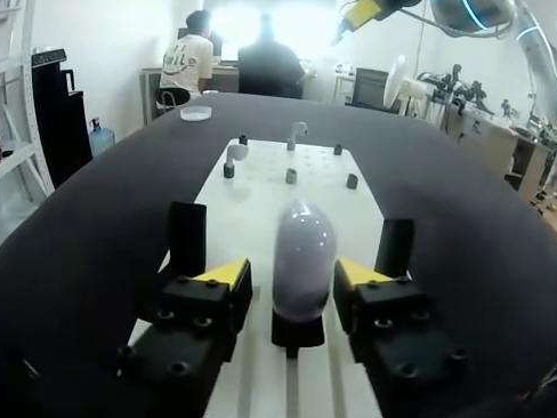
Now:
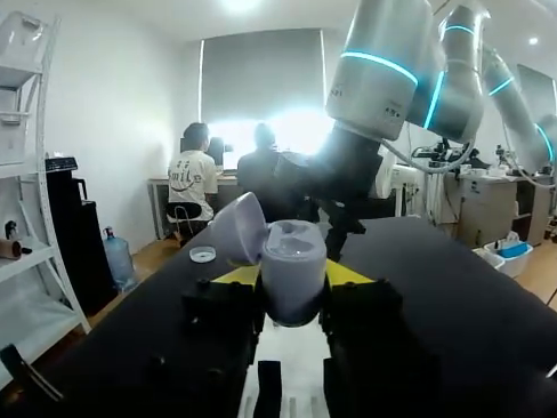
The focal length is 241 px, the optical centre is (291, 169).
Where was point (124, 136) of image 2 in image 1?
[120, 26]
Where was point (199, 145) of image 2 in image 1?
[199, 31]
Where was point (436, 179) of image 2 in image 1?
[438, 109]
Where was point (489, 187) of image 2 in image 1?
[490, 132]
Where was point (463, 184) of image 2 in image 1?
[465, 120]
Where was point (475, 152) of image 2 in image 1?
[482, 95]
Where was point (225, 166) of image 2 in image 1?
[223, 56]
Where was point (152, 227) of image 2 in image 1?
[141, 117]
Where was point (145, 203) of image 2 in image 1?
[136, 93]
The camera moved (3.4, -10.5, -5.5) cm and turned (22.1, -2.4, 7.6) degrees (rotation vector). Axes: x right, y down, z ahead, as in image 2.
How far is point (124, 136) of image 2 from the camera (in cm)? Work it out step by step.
Same point in image 1: (120, 26)
Lens distortion: too large to triangulate
Estimated depth ~ 186.6 cm
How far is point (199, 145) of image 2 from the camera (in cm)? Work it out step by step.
Same point in image 1: (199, 31)
Lens distortion: too large to triangulate
Estimated depth ~ 182.4 cm
